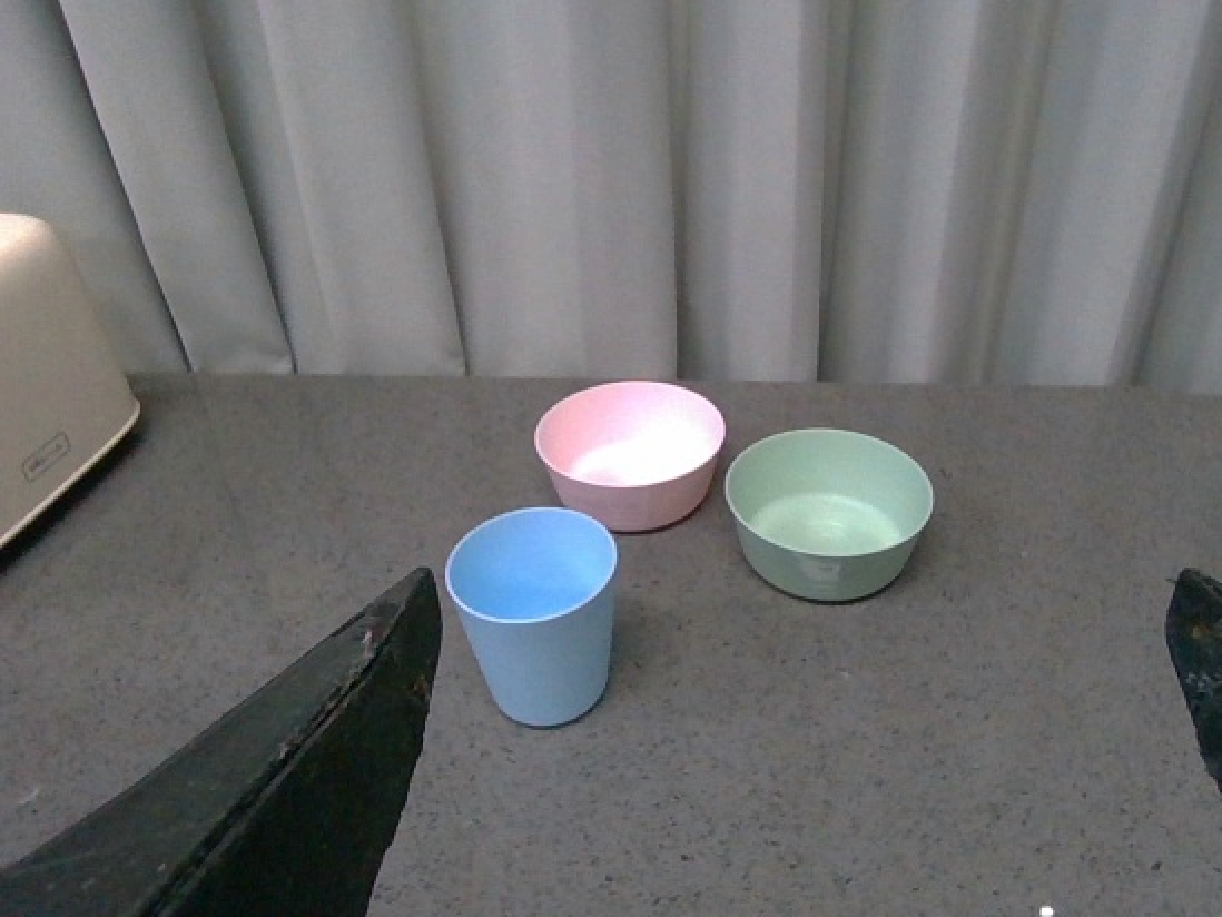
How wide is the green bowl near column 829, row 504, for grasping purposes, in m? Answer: 0.113 m.
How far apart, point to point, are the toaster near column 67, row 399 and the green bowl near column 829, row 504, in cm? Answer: 49.1 cm.
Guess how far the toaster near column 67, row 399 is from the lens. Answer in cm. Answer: 56.3 cm.
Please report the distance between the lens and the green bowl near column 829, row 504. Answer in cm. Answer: 55.5 cm.
